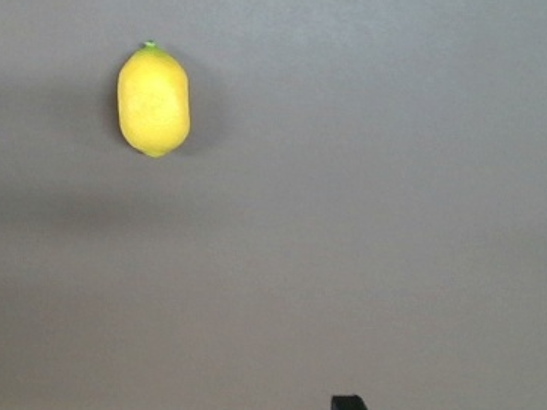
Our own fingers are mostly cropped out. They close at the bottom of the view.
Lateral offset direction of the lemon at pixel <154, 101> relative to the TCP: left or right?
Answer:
Left.
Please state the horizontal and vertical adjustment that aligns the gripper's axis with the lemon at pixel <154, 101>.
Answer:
Left 2.1 centimeters, then up 9.6 centimeters.
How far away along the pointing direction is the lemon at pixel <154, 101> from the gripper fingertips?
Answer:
30.5 centimeters.
